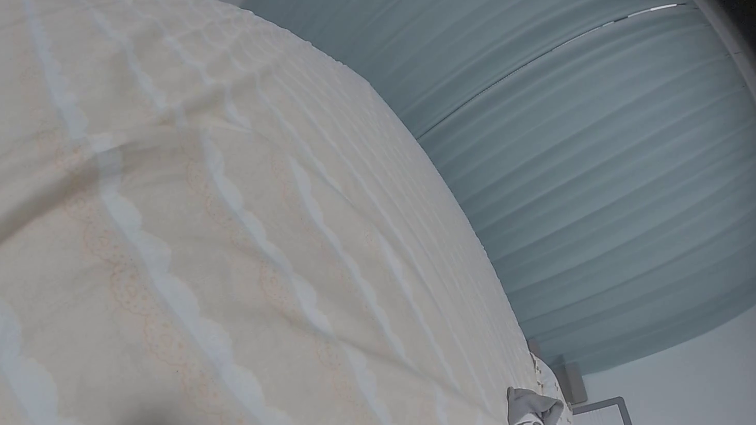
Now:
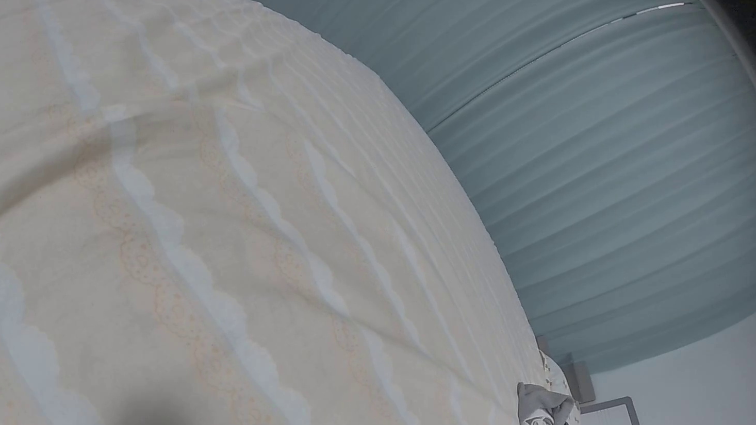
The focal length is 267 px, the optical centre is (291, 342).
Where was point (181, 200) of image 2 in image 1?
[168, 228]
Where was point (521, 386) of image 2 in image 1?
[511, 390]
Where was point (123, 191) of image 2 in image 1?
[112, 221]
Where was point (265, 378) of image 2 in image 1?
[250, 400]
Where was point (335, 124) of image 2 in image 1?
[323, 137]
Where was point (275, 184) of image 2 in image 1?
[261, 206]
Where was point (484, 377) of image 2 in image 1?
[471, 385]
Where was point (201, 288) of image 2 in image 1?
[188, 316]
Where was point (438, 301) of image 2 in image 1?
[424, 312]
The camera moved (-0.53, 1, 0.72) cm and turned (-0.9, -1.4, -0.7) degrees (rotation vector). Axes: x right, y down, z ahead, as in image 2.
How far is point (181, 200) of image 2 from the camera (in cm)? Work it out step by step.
Match in image 1: (168, 228)
Lens distortion: too large to triangulate
Depth by eye ~ 12.6 cm
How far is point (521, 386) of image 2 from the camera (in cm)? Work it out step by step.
Match in image 1: (511, 390)
Lens distortion: too large to triangulate
Depth by eye ~ 48.4 cm
